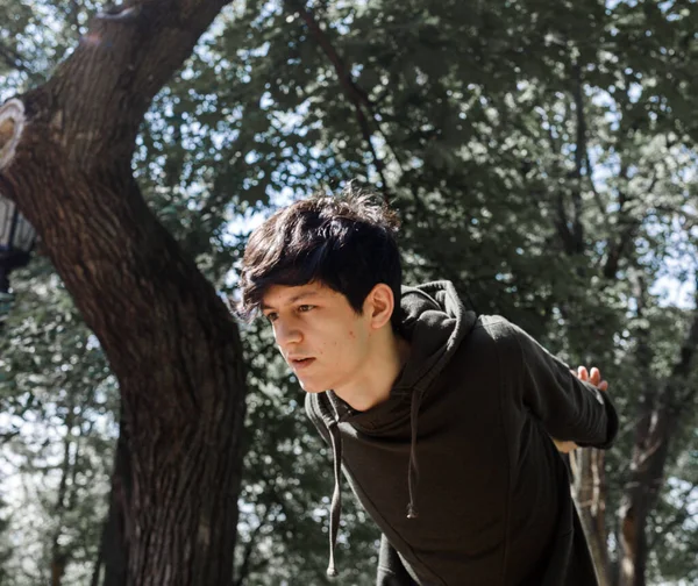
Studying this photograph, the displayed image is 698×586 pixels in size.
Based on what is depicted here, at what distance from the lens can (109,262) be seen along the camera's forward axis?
13.7ft

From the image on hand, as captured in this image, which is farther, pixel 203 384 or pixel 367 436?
pixel 203 384

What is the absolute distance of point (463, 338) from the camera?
2.11 metres

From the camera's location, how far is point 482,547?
2.20m

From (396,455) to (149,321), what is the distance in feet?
7.67

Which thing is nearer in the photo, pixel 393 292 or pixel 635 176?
pixel 393 292

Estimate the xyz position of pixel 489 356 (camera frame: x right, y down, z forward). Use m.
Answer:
(0.32, 0.14, 2.07)

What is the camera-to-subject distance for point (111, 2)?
7.52 metres

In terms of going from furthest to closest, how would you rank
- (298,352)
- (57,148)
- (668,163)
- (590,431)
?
(668,163) → (57,148) → (590,431) → (298,352)

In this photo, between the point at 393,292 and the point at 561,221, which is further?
the point at 561,221

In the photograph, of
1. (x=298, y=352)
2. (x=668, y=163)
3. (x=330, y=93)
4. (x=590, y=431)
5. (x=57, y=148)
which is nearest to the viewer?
(x=298, y=352)

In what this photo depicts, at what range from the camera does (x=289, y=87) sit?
5.72m

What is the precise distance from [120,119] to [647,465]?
8.56 meters

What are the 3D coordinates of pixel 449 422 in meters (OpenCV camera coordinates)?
(0.23, 0.30, 2.09)

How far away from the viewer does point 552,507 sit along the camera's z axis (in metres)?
2.26

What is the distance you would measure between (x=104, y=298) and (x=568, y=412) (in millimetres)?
2576

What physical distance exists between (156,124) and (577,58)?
10.2ft

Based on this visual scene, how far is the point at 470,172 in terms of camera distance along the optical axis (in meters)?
6.18

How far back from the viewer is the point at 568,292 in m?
6.16

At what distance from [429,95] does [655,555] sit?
42.2 ft

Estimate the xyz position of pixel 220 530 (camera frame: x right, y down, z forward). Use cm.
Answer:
(-62, 114, 436)

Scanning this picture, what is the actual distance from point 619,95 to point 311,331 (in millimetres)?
4138

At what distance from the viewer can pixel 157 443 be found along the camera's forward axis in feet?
14.2
